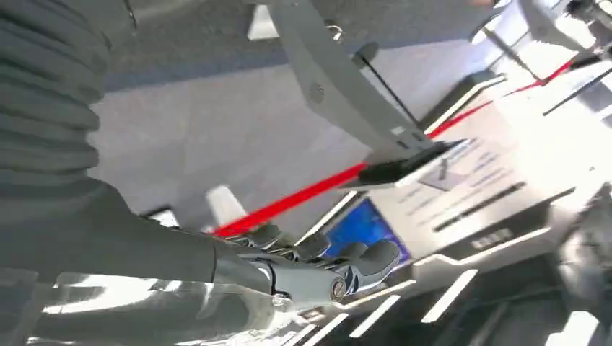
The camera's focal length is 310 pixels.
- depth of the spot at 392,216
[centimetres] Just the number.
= 676.2
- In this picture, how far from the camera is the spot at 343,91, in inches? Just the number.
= 49.3
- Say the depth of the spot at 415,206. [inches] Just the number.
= 248.7
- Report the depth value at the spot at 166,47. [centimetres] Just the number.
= 135.5
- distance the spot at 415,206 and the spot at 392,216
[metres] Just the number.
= 0.615
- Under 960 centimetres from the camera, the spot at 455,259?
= yes
